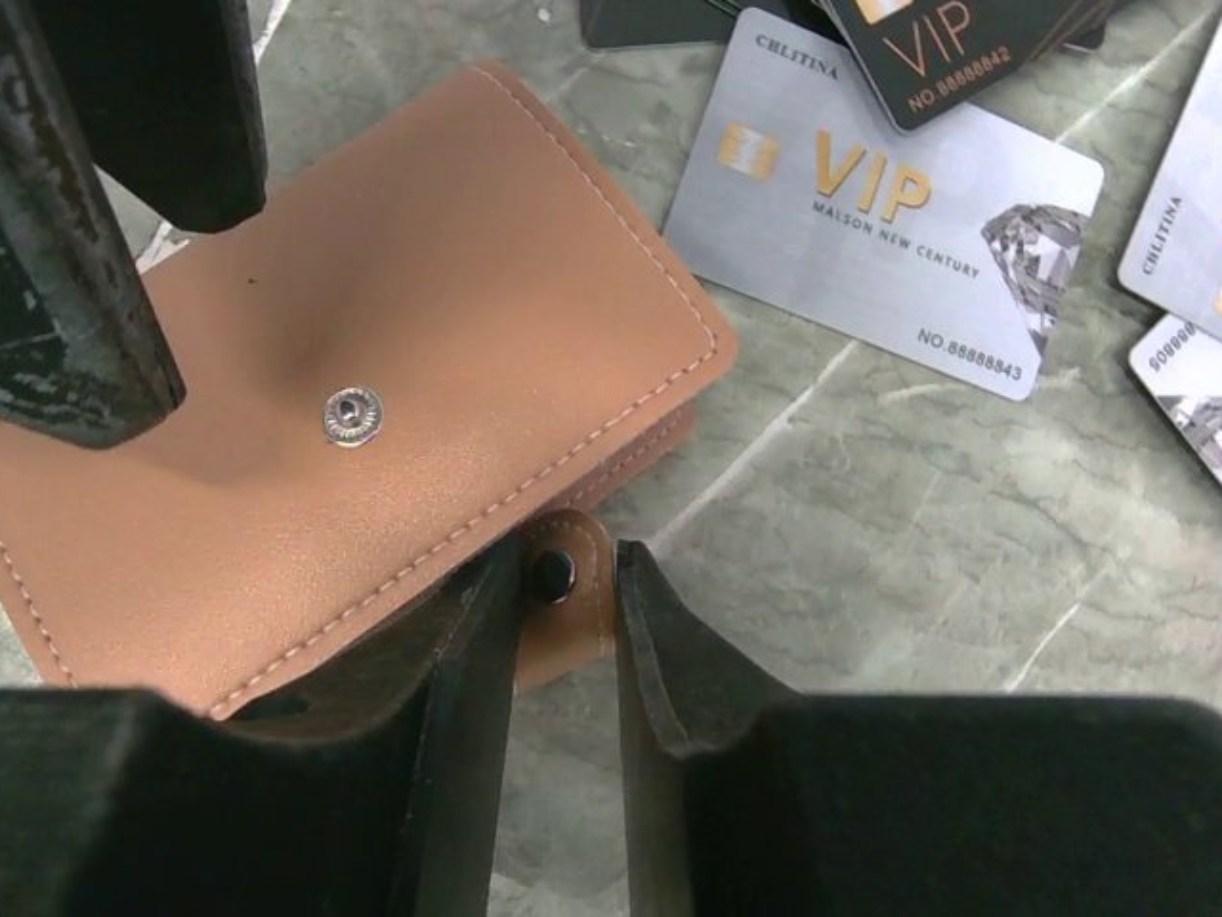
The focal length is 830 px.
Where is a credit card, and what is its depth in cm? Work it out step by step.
Position in the image: (905, 237)
Opposite edges: (699, 131), (1070, 278)
Apparent size = √((1070 − 699)² + (278 − 131)²) = 399 px
Real size ≈ 8.6 cm
Distance from the camera = focal length × real size ÷ apparent size = 830 × 8.6 ÷ 399 = 17.9 cm
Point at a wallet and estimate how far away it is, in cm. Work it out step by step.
Position in the image: (449, 310)
Opposite edges: (10, 616), (641, 214)
Apparent size = √((641 − 10)² + (616 − 214)²) = 748 px
Real size ≈ 10.8 cm
Distance from the camera = focal length × real size ÷ apparent size = 830 × 10.8 ÷ 748 = 12.0 cm
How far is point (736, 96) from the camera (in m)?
0.16
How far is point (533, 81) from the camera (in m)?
0.16
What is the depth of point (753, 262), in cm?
16.6
